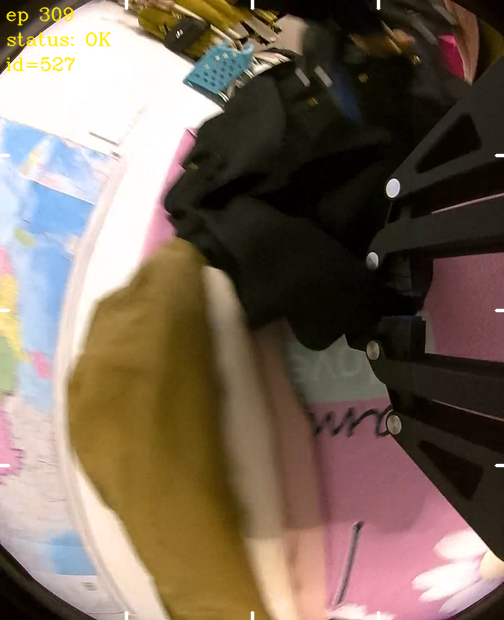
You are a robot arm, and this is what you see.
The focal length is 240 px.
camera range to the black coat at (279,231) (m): 0.116
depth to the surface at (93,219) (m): 0.326
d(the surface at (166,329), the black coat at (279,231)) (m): 0.082
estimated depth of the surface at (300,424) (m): 0.140
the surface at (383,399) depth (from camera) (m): 0.126
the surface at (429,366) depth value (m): 0.054
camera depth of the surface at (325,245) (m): 0.098
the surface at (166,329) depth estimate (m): 0.128
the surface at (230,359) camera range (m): 0.135
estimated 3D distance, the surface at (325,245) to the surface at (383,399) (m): 0.099
